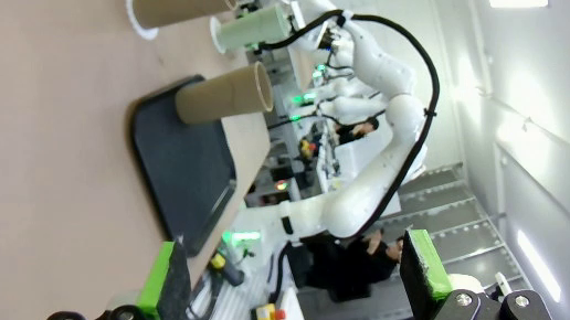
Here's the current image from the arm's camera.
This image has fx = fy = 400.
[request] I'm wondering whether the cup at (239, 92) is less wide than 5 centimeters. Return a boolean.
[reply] False
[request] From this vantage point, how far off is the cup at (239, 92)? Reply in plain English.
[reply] Depth: 66.3 centimeters.
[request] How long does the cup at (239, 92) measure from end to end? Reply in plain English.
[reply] That's around 17.2 centimeters.
